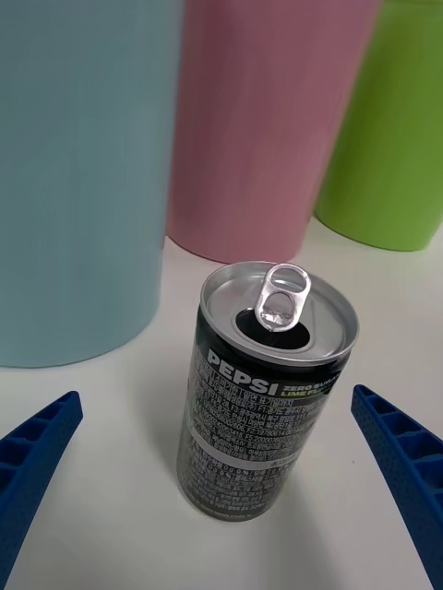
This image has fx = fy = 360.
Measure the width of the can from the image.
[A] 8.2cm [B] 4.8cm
[B] 4.8cm
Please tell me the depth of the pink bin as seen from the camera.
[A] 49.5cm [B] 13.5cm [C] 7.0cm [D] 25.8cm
[D] 25.8cm
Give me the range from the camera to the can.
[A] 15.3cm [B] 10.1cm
[B] 10.1cm
